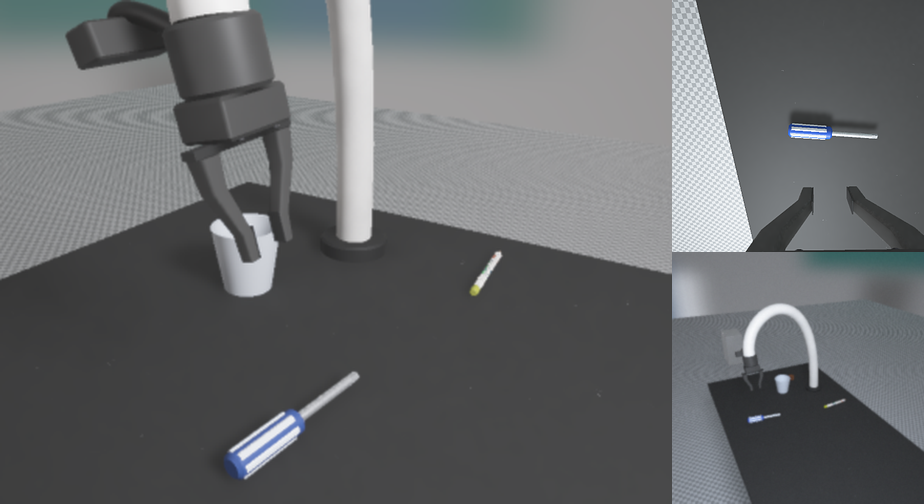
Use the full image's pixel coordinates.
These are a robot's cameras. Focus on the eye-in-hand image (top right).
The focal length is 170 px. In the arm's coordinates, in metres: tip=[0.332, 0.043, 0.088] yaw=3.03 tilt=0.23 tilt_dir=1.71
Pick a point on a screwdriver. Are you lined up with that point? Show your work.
Screwdriver: at (822, 132)
Spot straight below the gripper: (817, 131)
Gap right in the picture ≈ 0.007 m
Gap up in the picture ≈ 0.000 m
Picture right, in the arm's axes = (cos(yaw), sin(yaw)) = (cos(3.03), sin(3.03)) = (-0.994, 0.111)
Picture up, in the arm's axes = (-sin(yaw), cos(yaw)) = (-0.111, -0.994)
Move = gap right · picture right + gap up · picture up = 0.007 · (-0.994, 0.111) + 0.000 · (-0.111, -0.994) = (-0.007, 0.001) m
Target = tip + move = (0.332, 0.043) + (-0.007, 0.001) = (0.325, 0.044) m
Length of the move = √((-0.007)² + 0.001²) = 0.007 m
Lined up (within 0.02 m)? 0.007 < 0.02, so yes
